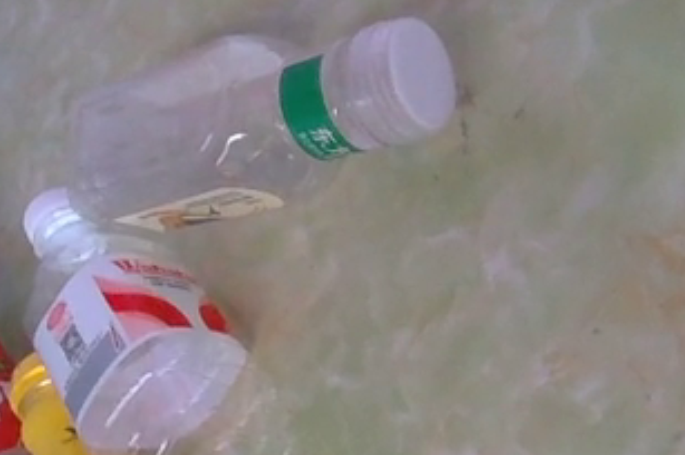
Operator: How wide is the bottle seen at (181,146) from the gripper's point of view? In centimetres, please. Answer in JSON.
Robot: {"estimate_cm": 6.2}
